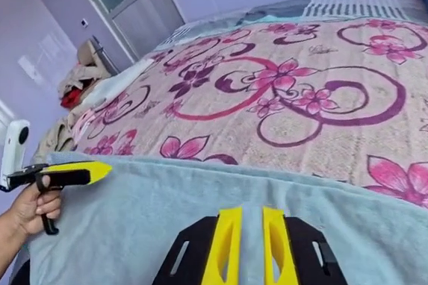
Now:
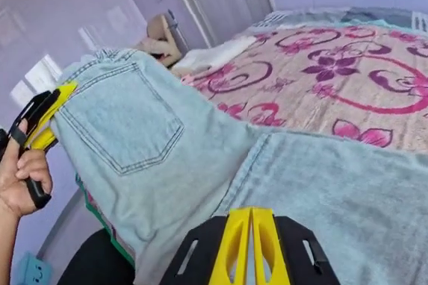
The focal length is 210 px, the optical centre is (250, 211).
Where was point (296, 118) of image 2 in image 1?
[142, 142]
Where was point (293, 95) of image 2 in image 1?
[151, 118]
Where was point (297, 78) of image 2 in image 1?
[163, 99]
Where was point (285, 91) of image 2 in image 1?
[148, 114]
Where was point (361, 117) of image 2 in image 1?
[188, 129]
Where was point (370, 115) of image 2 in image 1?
[196, 124]
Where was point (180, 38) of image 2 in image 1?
[107, 61]
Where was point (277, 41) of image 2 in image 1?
[167, 60]
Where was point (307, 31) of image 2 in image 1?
[196, 44]
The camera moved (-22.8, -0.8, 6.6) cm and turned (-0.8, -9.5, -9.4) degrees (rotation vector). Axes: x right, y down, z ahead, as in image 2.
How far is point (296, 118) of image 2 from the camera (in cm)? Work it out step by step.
Match in image 1: (142, 142)
Lens distortion: too large to triangulate
Estimated depth: about 37.9 cm
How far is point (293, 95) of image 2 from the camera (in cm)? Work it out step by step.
Match in image 1: (151, 118)
Lens distortion: too large to triangulate
Estimated depth: about 42.7 cm
